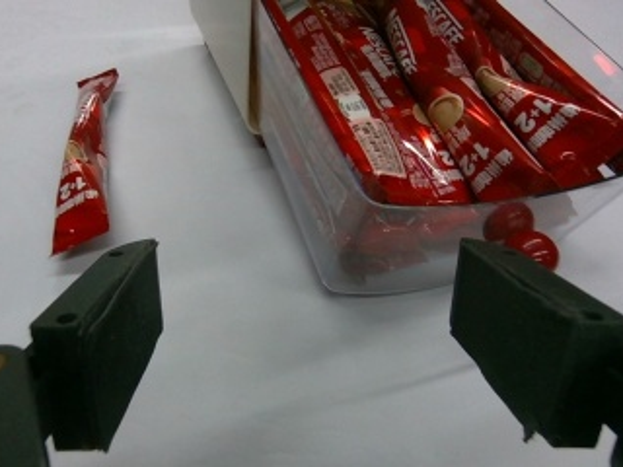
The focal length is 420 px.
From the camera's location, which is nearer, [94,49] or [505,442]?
[505,442]

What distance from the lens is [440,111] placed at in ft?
0.54

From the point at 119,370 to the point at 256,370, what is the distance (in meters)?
0.07

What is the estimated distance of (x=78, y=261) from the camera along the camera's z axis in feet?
0.54

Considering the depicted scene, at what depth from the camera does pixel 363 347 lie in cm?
15.2

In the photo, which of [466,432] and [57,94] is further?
[57,94]

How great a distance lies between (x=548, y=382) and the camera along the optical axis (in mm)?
75

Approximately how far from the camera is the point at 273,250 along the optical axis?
17.8 centimetres

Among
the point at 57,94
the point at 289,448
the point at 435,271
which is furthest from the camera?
the point at 57,94

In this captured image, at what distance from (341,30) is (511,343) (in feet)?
0.54

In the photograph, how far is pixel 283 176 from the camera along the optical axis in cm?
18.4

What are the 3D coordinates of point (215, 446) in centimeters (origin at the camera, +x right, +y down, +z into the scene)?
(-2.9, 6.3, 12.3)

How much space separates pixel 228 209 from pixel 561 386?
5.83 inches

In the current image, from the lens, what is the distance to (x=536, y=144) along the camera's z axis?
16.2 cm

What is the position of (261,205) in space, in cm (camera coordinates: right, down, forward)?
(-2.4, -1.3, 19.6)

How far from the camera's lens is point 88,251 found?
16.7 cm

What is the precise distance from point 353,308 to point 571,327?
0.10m
